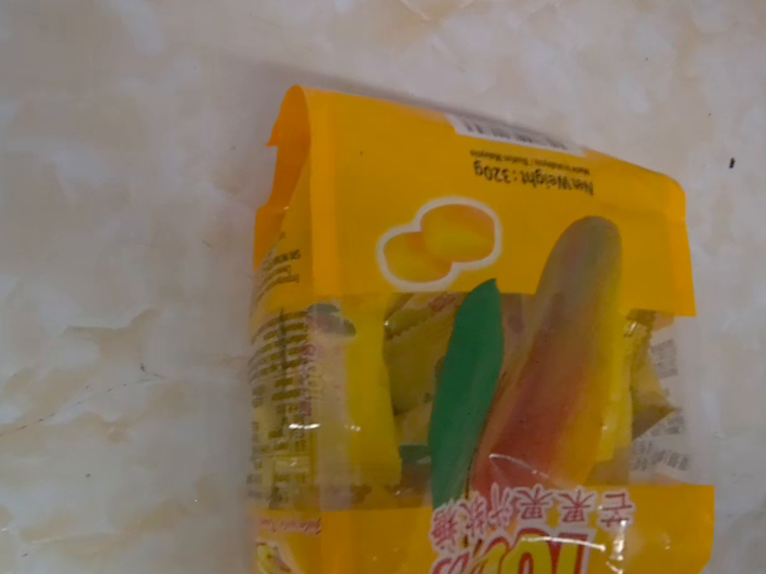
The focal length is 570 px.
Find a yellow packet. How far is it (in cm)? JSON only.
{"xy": [478, 503], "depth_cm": 15.1}
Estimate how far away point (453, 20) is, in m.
0.25
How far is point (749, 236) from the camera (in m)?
0.29
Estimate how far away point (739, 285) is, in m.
0.28
